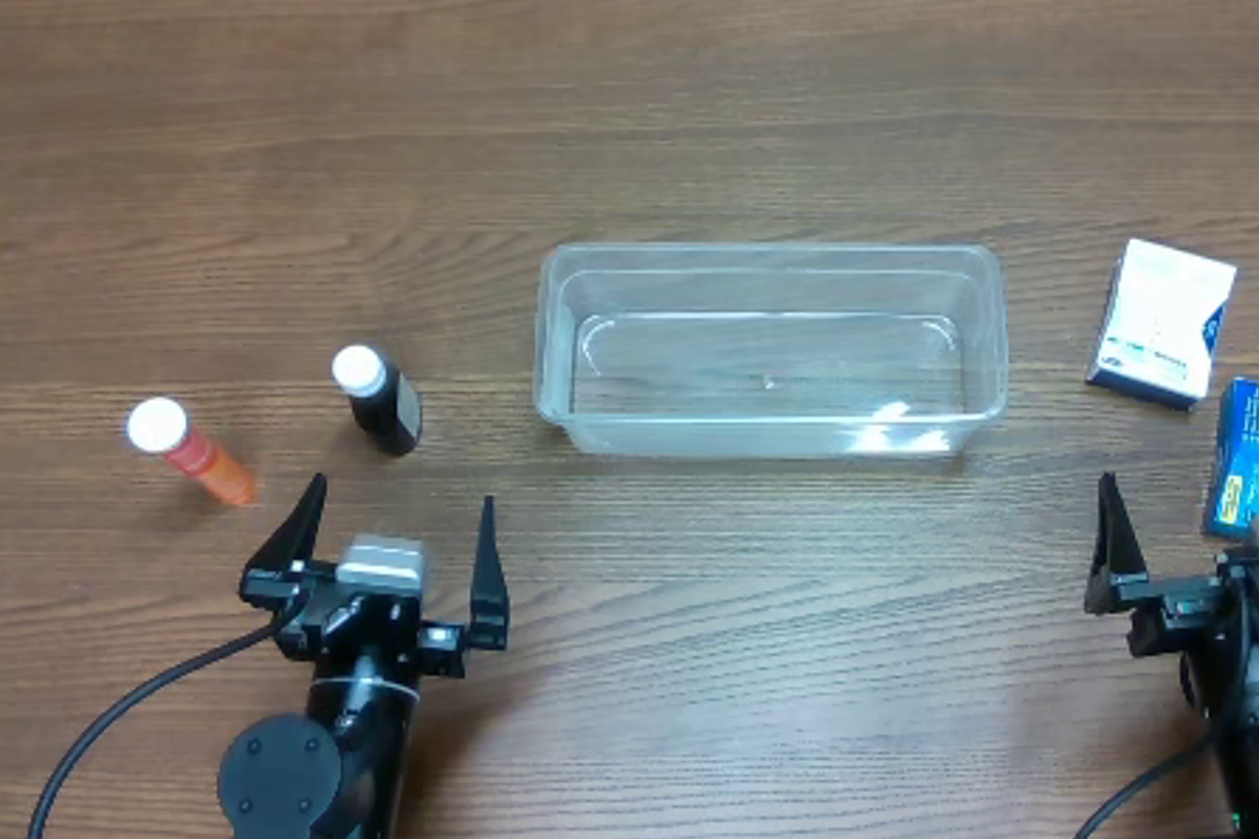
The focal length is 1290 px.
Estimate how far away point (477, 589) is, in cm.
70.6
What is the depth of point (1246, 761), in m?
0.663
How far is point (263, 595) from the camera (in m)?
0.693
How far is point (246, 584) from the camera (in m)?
0.685
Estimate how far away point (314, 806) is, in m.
0.582
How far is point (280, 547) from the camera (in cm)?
70.2
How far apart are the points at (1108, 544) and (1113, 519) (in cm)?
1.9
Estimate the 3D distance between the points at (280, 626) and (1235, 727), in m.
0.506
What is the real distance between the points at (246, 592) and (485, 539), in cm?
13.0
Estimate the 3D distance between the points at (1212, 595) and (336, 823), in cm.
46.0
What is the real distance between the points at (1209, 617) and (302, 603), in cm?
48.2
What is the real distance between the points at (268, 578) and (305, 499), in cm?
5.8
